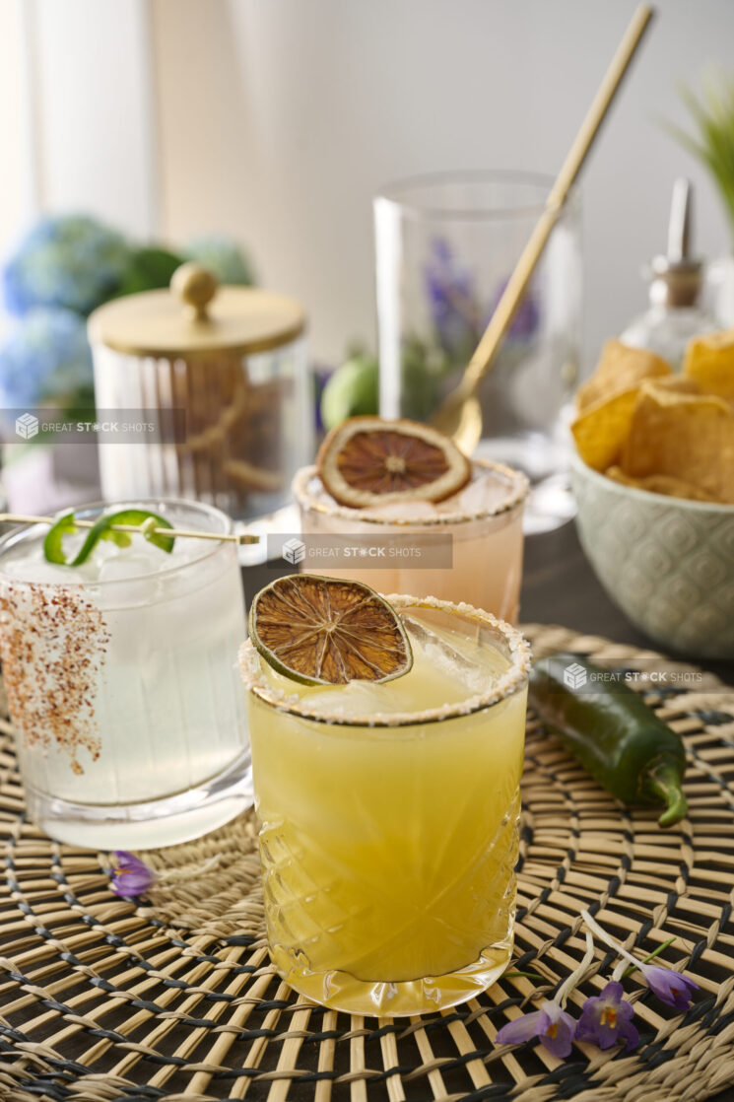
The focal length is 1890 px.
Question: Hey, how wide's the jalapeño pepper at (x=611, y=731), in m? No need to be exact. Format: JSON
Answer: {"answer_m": 0.03}

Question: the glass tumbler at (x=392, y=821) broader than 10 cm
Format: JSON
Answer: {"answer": false}

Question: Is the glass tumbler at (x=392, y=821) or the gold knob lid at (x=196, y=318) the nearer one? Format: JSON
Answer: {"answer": "glass tumbler"}

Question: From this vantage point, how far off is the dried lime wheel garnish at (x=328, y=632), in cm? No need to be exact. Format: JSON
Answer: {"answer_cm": 56}

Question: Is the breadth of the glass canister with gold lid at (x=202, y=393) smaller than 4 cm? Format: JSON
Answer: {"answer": false}

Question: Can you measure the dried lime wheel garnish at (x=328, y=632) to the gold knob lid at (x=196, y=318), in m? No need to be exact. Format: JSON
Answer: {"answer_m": 0.32}

